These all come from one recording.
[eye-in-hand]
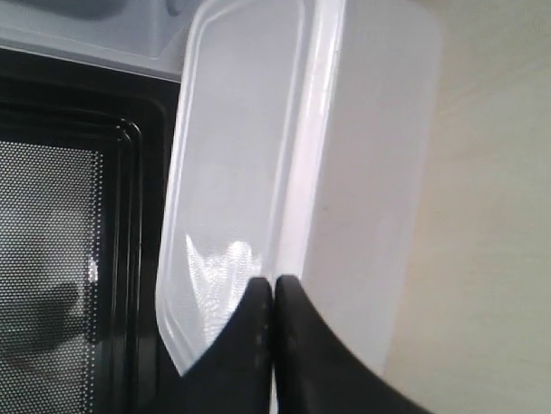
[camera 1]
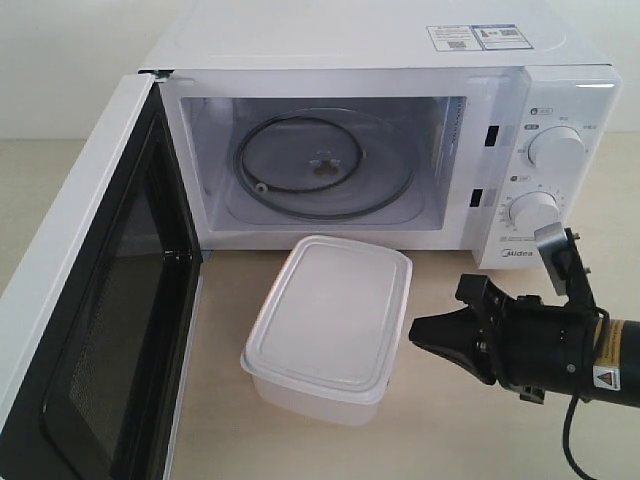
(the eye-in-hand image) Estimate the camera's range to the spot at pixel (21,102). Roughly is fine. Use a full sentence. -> The spot at pixel (21,102) sits 31 cm from the camera.
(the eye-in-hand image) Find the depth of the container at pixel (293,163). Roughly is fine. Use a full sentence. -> The container at pixel (293,163) has a depth from the camera of 15 cm.
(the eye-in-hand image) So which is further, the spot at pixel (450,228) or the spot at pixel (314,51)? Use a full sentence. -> Looking at the spot at pixel (450,228) and the spot at pixel (314,51), the one further back is the spot at pixel (450,228).
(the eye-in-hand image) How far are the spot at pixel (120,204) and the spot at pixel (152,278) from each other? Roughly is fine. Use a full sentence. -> Measured point to point, the spot at pixel (120,204) and the spot at pixel (152,278) are 6 cm apart.
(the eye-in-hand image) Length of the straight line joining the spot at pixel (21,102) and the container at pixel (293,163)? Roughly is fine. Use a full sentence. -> The spot at pixel (21,102) and the container at pixel (293,163) are 25 cm apart.
